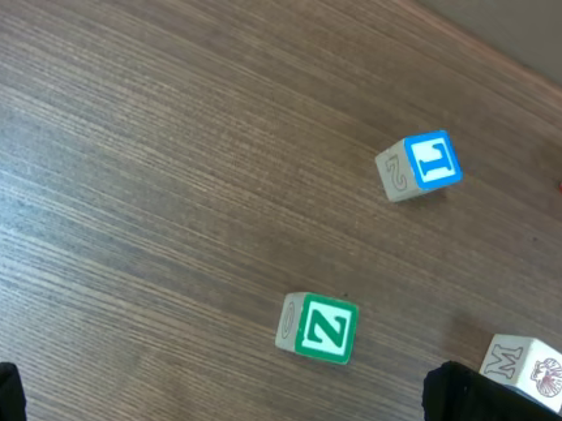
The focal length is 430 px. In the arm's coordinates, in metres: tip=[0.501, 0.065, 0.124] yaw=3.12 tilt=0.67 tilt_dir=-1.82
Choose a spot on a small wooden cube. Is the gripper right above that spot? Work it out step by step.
Small wooden cube: pixel (524, 364)
Spot straight below the gripper: (183, 346)
Gap right in the image ≈ 0.184 m
Gap up in the image ≈ -0.008 m
Image right, in the arm's axes = (cos(yaw), sin(yaw)) = (cos(3.12), sin(3.12)) = (-1.000, 0.022)
Image up, in the arm's axes = (-sin(yaw), cos(yaw)) = (-0.022, -1.000)
Move = gap right × image right + gap up × image up = 0.184 × (-1.000, 0.022) + (-0.008) × (-0.022, -1.000) = (-0.184, 0.012) m
Goal = tip + move = (0.501, 0.065) + (-0.184, 0.012) = (0.317, 0.077) m
Distance to move = √((-0.184)² + 0.012²) = 0.184 m
Lined up (within 0.02 m)? 0.184 ≥ 0.02, so no
